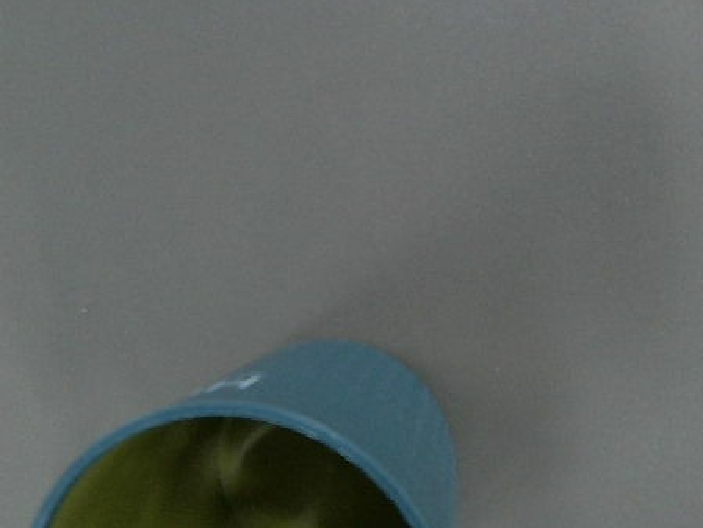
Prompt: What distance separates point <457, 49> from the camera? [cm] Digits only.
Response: 21.8

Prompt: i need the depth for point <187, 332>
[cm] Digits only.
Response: 23.8

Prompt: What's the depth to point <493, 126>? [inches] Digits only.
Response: 8.6

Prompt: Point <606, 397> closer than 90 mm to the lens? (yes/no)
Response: No

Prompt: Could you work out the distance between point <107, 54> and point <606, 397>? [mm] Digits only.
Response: 192

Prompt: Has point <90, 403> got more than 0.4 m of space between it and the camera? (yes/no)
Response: No

